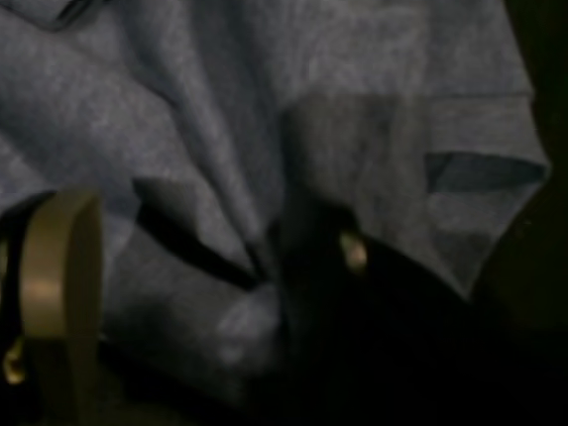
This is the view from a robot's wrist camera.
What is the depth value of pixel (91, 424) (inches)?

7

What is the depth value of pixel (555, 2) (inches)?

9

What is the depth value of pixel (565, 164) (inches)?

9

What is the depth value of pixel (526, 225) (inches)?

8

